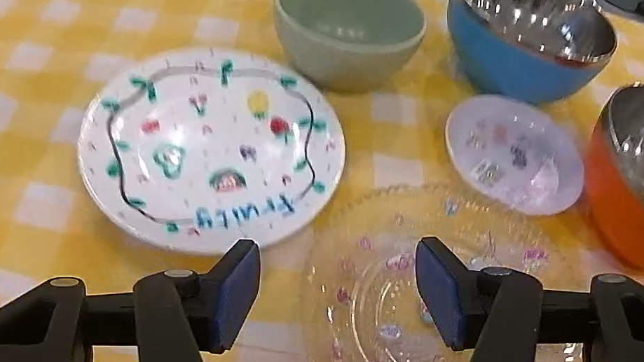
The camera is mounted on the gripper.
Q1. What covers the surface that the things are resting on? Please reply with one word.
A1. Tablecloth

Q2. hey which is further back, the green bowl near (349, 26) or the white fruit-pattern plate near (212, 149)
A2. green bowl

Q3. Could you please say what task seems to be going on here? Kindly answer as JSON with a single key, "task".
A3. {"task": "handling or arranging plates and bowls"}

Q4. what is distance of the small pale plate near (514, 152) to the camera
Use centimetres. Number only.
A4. 32.7

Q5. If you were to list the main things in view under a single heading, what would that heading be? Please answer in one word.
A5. Tableware

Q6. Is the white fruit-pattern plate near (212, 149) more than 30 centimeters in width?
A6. Nope

